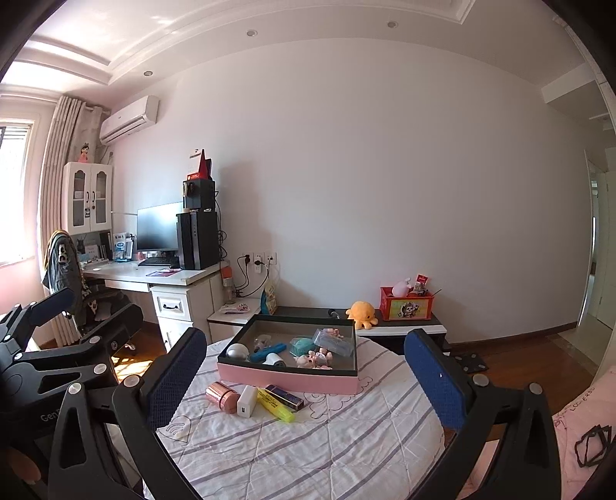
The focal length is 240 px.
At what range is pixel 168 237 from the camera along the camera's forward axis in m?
1.589

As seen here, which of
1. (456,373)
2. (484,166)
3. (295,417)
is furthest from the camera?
(484,166)

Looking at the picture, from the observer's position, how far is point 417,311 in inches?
53.73

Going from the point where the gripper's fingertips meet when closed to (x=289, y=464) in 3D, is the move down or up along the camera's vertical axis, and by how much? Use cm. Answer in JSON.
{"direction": "down", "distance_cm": 24.7}

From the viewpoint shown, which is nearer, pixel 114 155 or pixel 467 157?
pixel 467 157

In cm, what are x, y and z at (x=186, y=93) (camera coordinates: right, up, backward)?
(-106.5, 154.5, -154.2)

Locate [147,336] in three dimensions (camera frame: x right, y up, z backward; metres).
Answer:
(-1.495, -0.698, -1.837)

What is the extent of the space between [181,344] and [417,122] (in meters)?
1.867

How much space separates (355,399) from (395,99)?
1.841 meters

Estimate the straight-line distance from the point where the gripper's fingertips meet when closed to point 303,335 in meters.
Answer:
0.533

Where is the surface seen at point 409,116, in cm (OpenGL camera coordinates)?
(76.9, 106.3, -135.2)

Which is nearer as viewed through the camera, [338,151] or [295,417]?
[295,417]

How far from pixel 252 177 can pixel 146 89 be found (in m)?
1.818

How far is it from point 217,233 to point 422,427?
5.307ft

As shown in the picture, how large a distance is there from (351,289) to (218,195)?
1.190 metres

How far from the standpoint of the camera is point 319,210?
5.146ft

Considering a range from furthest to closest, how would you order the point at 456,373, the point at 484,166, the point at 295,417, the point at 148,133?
the point at 148,133 → the point at 484,166 → the point at 295,417 → the point at 456,373

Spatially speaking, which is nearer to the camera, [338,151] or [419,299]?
[419,299]

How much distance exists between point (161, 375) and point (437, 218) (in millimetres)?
1737

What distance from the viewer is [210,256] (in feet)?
4.962

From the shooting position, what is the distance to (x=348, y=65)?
1332 mm

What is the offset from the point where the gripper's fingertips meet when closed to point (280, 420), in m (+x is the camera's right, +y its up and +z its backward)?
(-0.040, -0.231, -0.211)

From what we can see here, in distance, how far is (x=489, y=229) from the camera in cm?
139.0

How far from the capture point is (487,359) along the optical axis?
1.339m

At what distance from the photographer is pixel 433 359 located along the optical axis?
0.079 meters

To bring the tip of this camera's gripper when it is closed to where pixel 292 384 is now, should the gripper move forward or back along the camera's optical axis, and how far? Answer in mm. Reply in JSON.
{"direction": "forward", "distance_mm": 285}

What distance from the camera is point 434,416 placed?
0.993 ft
